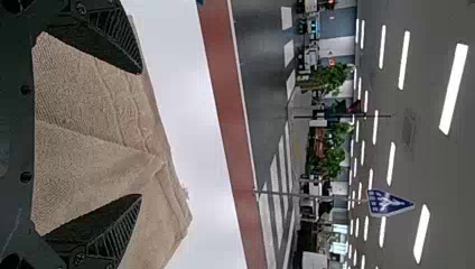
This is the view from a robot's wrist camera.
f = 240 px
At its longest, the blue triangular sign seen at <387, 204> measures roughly 52 centimeters.
